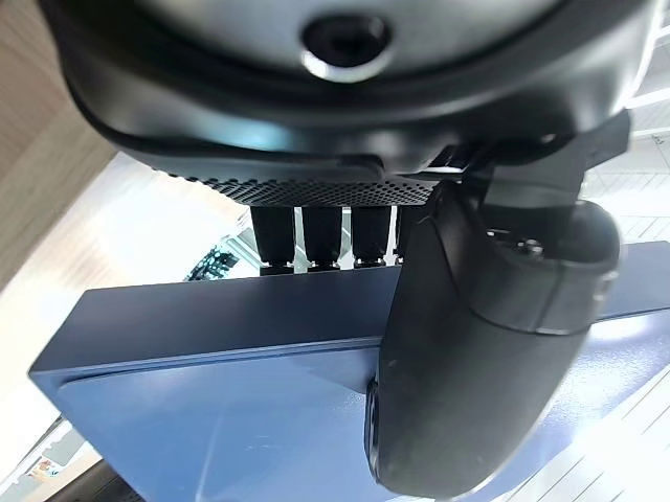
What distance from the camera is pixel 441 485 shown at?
0.314 feet

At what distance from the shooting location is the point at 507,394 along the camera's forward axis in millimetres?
68

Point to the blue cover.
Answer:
(210,419)

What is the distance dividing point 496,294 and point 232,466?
136 mm

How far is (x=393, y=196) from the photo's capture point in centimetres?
9.4

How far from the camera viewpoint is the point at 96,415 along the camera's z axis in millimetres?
104

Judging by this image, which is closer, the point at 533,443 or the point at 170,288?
the point at 170,288

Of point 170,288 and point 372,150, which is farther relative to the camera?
point 170,288

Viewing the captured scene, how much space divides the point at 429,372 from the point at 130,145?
7.5 cm

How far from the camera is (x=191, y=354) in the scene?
0.098 meters

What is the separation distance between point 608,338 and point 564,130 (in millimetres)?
98

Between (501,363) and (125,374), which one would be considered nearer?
(501,363)

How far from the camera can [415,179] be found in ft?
0.267

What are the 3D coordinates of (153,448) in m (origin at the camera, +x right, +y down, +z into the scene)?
(-0.075, 0.071, 0.119)

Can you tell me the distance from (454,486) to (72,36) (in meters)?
0.131

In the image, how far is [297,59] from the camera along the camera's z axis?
0.143ft

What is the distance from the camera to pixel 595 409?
14.5cm

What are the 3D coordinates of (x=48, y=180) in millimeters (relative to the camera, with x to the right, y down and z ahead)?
(-106, -28, 110)
